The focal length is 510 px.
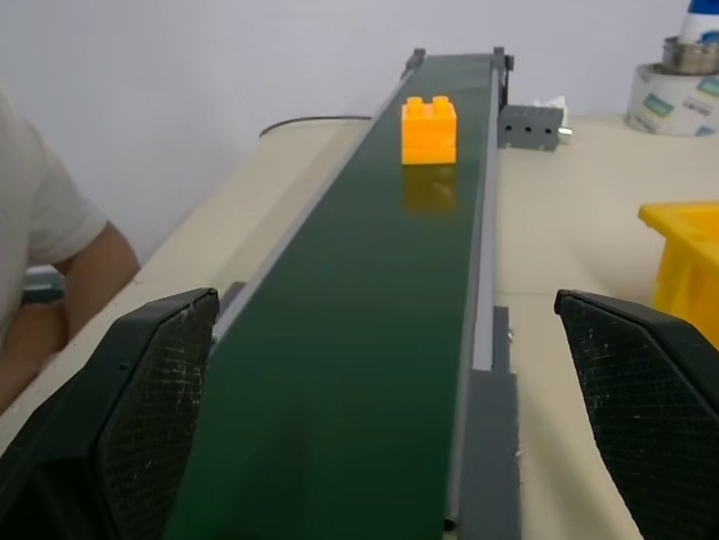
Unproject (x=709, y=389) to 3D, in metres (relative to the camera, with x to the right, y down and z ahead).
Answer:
(0.044, 0.015, 0.065)

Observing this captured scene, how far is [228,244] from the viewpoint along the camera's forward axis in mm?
397

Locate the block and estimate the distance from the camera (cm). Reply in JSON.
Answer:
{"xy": [429, 130], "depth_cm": 30.2}

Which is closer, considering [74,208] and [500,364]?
[500,364]

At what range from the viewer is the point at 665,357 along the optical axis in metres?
0.07

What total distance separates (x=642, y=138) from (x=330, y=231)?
17.20 inches

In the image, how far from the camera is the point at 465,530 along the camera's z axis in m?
0.11

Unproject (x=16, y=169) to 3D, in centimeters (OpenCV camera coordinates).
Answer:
(-38.3, -11.2, 55.0)

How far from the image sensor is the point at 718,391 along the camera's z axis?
65 millimetres

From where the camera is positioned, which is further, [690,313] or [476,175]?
[476,175]

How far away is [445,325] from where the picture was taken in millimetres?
176

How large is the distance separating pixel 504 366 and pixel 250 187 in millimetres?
381

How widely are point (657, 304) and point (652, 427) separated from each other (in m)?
0.18

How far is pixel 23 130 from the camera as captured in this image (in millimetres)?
565

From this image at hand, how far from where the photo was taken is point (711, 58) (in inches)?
19.85

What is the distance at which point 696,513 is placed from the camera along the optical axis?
0.07 meters

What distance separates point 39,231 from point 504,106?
1.803 ft
